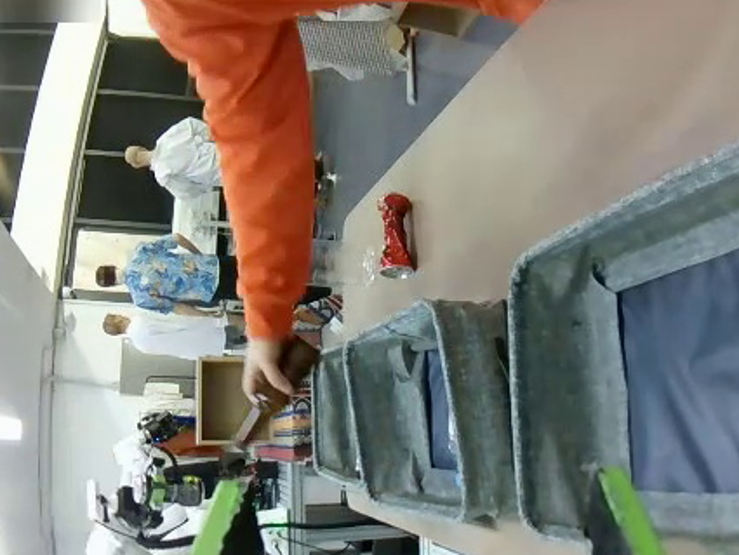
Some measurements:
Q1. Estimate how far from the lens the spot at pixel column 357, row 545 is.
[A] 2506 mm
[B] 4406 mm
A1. A

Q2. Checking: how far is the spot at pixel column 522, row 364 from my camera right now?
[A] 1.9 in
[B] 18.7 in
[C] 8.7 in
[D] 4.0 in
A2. B

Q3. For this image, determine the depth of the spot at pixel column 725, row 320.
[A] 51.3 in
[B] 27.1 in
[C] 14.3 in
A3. C

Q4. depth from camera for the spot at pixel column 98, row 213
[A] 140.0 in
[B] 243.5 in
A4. B

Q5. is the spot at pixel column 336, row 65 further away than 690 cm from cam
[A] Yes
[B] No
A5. B

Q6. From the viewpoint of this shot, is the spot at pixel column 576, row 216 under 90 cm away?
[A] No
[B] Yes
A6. B

